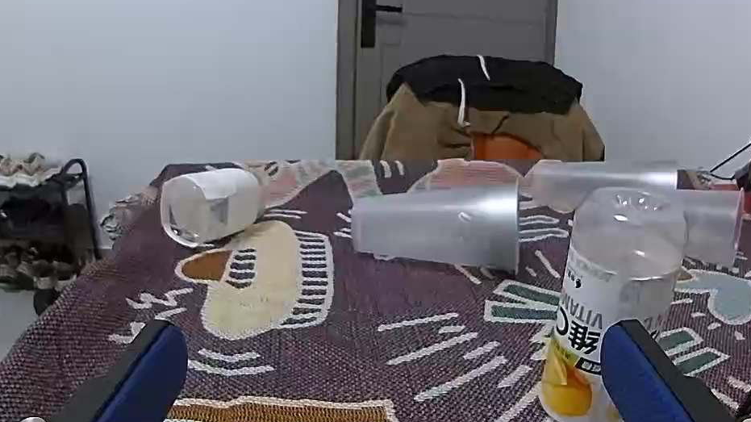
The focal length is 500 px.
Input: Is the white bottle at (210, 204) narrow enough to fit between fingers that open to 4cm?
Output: no
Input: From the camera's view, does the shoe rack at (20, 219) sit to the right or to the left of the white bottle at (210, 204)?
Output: left
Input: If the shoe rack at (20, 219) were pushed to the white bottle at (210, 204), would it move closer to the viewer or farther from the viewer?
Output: closer
